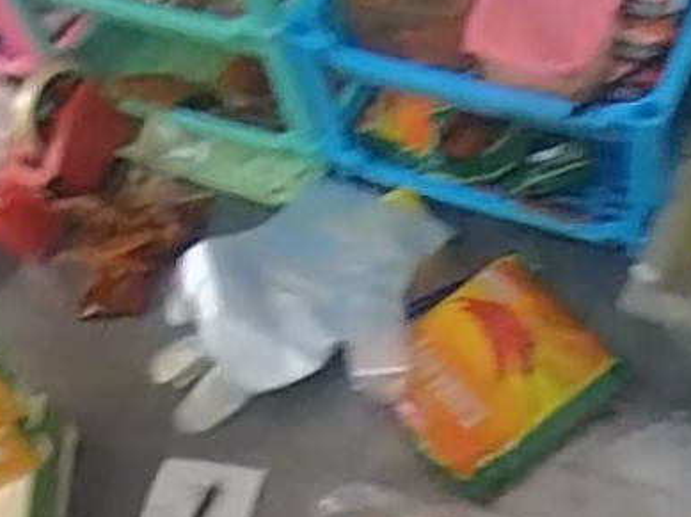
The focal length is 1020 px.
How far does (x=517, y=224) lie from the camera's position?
33.06 inches

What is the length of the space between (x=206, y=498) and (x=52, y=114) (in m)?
0.352

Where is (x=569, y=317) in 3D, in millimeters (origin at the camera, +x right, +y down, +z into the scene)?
(174, 46, 779)

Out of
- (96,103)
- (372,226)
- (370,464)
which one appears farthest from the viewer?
(96,103)

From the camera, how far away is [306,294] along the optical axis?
2.759 ft

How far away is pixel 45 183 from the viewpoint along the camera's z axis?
3.044ft

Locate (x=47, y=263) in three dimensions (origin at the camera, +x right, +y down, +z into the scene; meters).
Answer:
(-0.249, 0.003, 0.922)

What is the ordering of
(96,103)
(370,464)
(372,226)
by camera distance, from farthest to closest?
(96,103)
(372,226)
(370,464)

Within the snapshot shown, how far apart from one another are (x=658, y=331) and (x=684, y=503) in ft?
0.409

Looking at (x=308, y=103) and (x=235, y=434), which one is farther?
(x=308, y=103)

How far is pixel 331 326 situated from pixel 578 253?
8.13 inches

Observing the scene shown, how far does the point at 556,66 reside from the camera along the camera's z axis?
688 millimetres

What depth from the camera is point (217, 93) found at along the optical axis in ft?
3.342

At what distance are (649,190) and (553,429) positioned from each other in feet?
0.659

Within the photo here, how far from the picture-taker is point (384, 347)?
2.576 ft

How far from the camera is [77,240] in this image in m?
0.918

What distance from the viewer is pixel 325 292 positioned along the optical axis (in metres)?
0.840

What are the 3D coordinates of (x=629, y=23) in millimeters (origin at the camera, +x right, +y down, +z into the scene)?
(220, -183, 762)

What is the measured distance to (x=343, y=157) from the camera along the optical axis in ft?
2.957

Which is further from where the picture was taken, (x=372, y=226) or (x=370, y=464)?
(x=372, y=226)

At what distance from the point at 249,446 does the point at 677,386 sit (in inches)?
13.07

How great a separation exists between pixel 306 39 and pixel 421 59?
98 millimetres
